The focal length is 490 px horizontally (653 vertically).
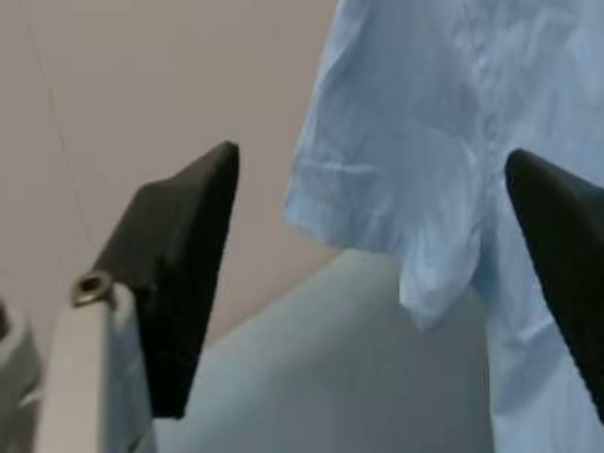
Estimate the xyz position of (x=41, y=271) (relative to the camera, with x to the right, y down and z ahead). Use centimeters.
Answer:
(-27.4, 3.5, 53.4)

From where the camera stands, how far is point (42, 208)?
0.532m

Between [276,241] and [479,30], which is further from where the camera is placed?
[276,241]

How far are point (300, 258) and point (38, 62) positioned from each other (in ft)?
1.244

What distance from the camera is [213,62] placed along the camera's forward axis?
2.073 ft

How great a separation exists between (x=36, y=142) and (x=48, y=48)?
76mm

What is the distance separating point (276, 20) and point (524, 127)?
18.71 inches

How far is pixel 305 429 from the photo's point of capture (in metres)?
0.580

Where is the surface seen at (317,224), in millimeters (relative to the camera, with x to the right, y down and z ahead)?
(11, -1, 345)

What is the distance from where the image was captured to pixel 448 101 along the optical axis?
0.295 meters

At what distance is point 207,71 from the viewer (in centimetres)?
62.7

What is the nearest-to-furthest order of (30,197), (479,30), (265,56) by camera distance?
(479,30) → (30,197) → (265,56)

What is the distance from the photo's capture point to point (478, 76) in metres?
0.276

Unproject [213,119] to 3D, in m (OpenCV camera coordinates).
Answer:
(-0.115, -0.104, 0.636)

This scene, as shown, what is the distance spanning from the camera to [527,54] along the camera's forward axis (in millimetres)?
267

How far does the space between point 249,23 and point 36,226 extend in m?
0.319

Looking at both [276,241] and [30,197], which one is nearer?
[30,197]

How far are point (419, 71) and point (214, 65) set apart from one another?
0.393 meters

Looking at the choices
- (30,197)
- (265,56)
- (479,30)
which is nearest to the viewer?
(479,30)

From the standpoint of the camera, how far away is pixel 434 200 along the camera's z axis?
1.062 feet

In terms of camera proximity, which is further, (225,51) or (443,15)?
(225,51)

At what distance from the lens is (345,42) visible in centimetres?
29.8

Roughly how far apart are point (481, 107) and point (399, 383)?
43.6 centimetres
